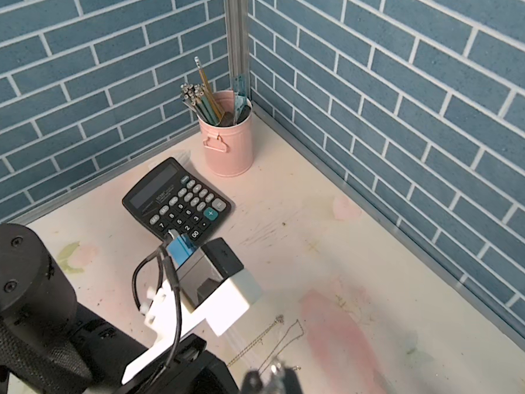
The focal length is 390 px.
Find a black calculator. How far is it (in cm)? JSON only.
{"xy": [171, 200], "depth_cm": 66.3}
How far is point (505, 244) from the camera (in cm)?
51.6
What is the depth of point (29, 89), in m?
0.61
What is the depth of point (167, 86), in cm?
78.0
